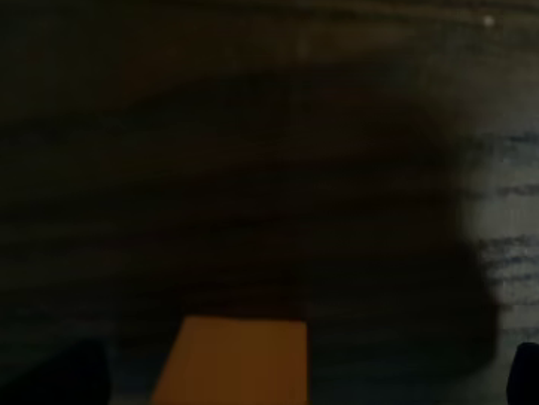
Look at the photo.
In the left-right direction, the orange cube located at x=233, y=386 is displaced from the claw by 12 millimeters left.
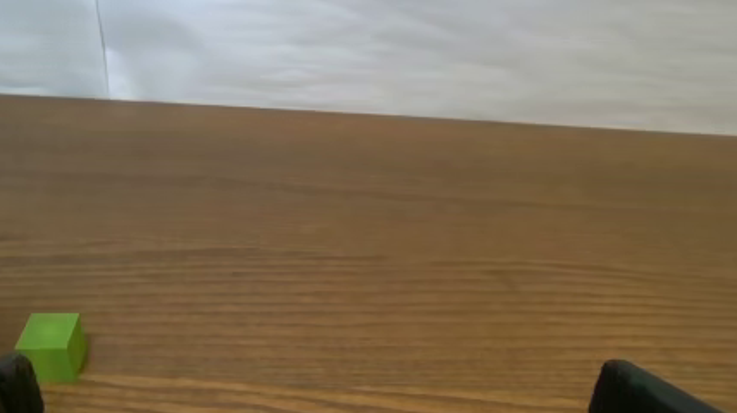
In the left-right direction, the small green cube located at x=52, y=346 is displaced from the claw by 136 millimeters left.
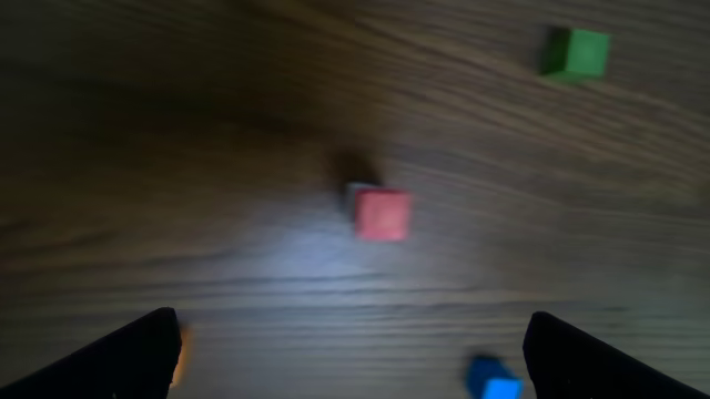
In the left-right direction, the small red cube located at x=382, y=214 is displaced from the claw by 12 millimeters right.
